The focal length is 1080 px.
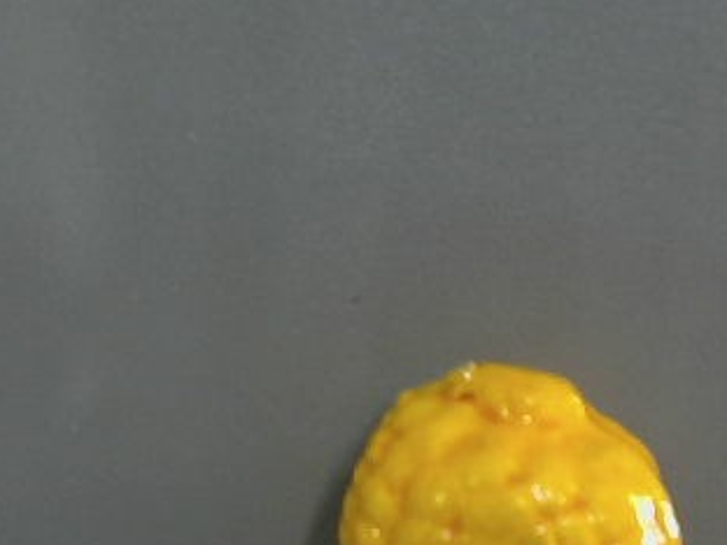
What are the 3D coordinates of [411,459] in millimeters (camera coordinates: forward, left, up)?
(138, -6, -24)

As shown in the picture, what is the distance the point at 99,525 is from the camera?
172mm

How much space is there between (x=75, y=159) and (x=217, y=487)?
56mm

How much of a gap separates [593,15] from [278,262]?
0.060m

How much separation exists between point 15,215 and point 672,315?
0.334 feet

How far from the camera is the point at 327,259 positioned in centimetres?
16.4

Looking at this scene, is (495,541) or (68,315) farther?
(68,315)

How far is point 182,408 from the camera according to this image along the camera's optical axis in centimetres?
16.8

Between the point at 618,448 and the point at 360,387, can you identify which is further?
the point at 360,387

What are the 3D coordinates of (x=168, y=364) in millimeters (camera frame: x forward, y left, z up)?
(167, 30, -14)

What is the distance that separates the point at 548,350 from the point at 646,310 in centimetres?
1.6

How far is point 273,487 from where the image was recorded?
0.170 m

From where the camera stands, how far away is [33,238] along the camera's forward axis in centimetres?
16.4

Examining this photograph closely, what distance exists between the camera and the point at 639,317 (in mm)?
166

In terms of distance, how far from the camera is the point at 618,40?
15.9 centimetres

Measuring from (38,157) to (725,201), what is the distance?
0.342ft

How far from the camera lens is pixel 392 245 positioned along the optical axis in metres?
0.164

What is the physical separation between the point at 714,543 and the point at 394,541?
6.4cm

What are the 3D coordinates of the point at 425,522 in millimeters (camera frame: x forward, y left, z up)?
(133, -8, -31)

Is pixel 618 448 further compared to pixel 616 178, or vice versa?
pixel 616 178

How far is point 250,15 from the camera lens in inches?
6.23
